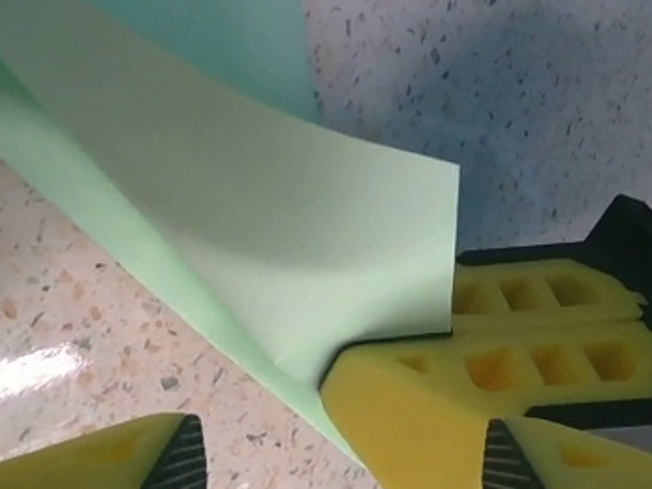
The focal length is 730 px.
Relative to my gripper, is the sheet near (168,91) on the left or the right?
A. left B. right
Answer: A
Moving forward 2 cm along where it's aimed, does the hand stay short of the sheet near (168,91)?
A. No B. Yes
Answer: B
